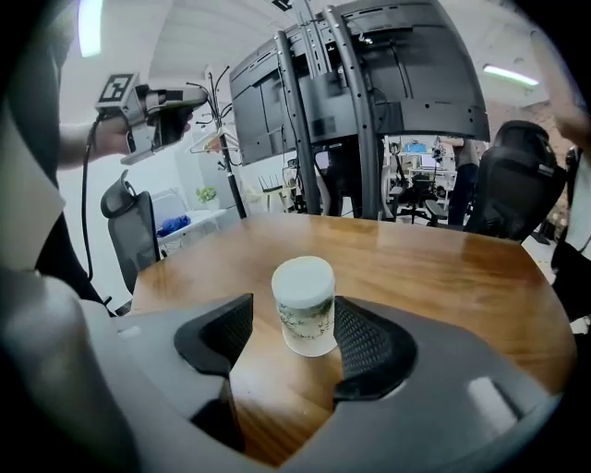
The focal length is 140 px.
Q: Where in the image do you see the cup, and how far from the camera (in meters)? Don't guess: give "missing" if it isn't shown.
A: (305,306), 0.09 meters
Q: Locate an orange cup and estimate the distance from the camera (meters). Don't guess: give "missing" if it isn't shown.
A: missing
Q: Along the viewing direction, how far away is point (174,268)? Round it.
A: 0.33 meters from the camera.
